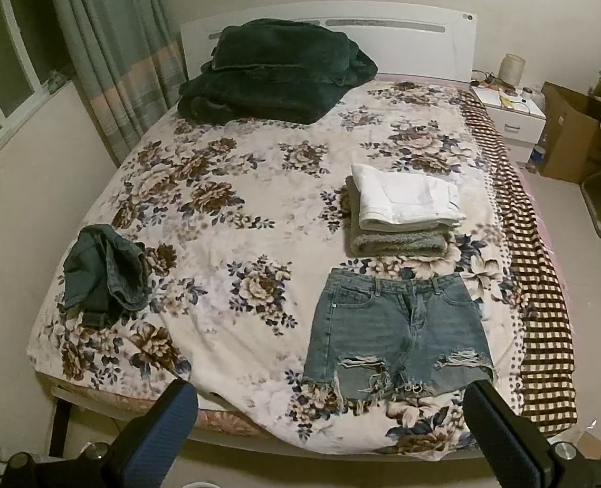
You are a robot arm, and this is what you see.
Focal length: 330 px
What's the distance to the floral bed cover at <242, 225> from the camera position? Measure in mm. Its depth is about 1058 millimeters.
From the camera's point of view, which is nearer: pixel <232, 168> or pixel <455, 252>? Pixel <455, 252> is the nearer one.
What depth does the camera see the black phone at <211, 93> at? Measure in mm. I can't see the black phone here.
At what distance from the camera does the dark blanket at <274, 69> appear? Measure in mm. It's 1457 millimeters away.
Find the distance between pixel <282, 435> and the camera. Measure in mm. Pixel <282, 435> sits about 665 millimeters away.
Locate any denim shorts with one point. <398, 333>
